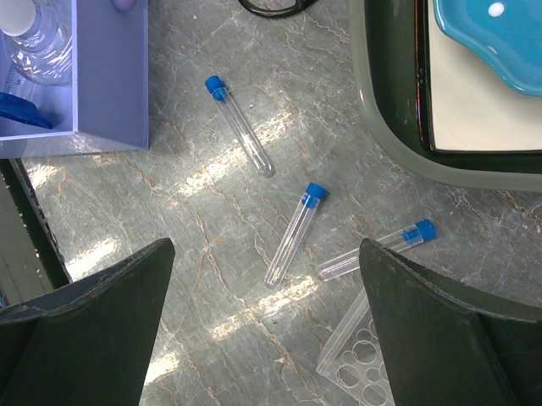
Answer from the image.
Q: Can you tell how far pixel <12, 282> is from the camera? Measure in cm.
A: 32.1 cm
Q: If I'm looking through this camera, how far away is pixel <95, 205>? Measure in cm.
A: 29.8 cm
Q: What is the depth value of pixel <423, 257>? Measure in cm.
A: 22.6 cm
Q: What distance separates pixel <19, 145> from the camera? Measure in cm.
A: 25.7 cm
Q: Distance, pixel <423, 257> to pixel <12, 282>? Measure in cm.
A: 37.2 cm
